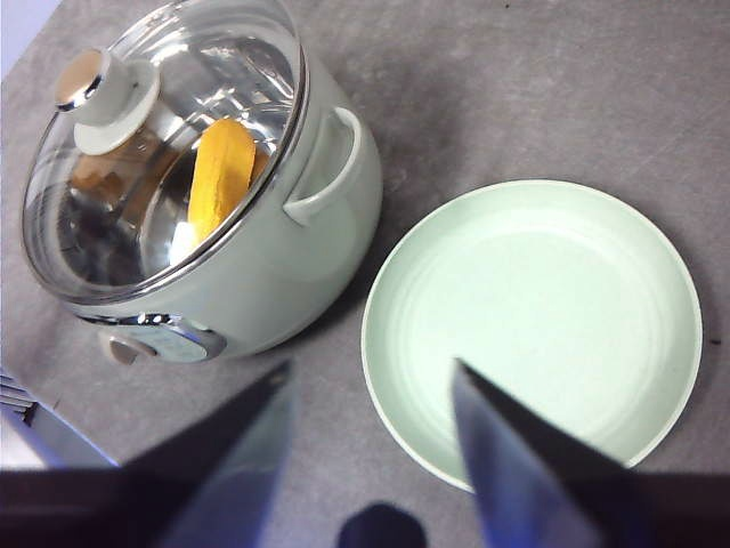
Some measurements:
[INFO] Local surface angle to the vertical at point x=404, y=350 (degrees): 70
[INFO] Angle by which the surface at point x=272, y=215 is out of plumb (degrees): 9
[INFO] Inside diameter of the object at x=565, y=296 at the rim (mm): 188
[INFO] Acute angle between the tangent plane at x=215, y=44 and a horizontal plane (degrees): 68
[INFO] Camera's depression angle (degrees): 55
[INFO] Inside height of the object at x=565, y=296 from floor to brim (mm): 23
